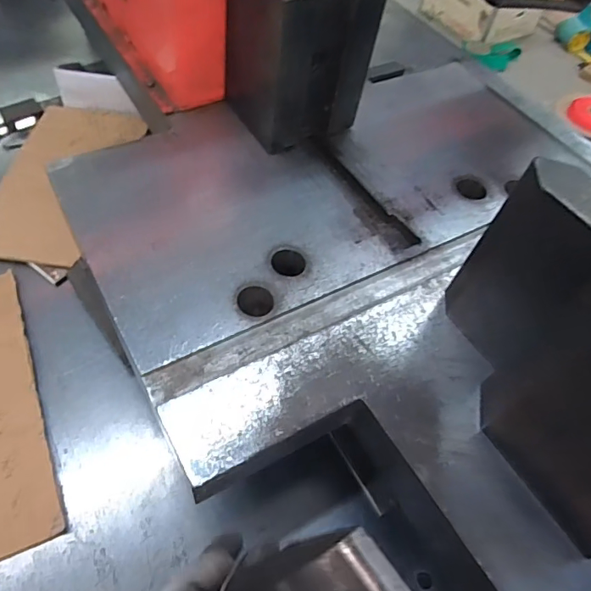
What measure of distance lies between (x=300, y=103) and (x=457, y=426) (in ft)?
1.197

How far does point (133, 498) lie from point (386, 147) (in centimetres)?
48.0

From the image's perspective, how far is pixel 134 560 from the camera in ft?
1.417

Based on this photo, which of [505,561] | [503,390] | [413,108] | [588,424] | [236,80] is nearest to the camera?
[588,424]

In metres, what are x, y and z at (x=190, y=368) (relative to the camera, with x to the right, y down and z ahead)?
(-0.087, 0.060, 0.396)

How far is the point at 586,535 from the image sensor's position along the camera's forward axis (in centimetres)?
34.1

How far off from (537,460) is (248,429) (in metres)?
0.206

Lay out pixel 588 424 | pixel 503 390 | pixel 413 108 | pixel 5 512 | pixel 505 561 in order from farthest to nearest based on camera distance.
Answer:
pixel 413 108, pixel 5 512, pixel 503 390, pixel 505 561, pixel 588 424

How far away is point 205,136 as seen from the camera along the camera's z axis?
22.53 inches

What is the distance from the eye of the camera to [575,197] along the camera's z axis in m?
0.329

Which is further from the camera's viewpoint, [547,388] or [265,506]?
[265,506]

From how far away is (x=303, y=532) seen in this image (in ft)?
1.553

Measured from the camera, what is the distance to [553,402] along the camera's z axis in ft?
1.078

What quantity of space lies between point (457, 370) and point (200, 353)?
0.218 metres

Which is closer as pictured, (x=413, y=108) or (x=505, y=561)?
(x=505, y=561)

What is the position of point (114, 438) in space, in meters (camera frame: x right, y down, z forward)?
(-0.190, 0.151, 0.494)

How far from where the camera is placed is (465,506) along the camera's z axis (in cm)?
36.0

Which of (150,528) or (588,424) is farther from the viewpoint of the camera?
(150,528)

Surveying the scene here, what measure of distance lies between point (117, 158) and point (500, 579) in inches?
20.40

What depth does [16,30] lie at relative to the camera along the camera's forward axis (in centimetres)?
94.5

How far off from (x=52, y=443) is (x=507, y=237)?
0.462 meters

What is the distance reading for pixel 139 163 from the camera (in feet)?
1.743

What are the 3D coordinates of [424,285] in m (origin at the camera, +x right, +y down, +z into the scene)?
(0.123, -0.009, 0.480)
